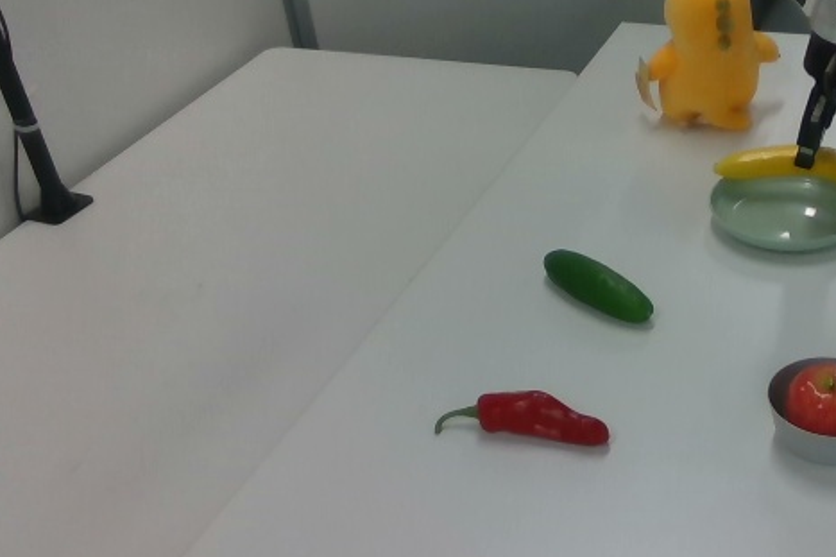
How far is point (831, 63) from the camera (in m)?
1.246
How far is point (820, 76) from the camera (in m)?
1.261
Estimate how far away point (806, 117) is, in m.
1.270
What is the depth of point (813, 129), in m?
1.282
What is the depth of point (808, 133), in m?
1.292
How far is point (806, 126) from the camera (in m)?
1.281
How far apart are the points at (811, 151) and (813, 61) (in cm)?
12.1
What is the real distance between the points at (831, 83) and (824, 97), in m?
0.021
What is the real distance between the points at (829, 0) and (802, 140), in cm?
17.7
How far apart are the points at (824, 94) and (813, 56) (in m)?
0.046
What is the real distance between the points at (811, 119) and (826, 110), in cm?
2.9
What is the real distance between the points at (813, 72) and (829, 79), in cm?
2.1
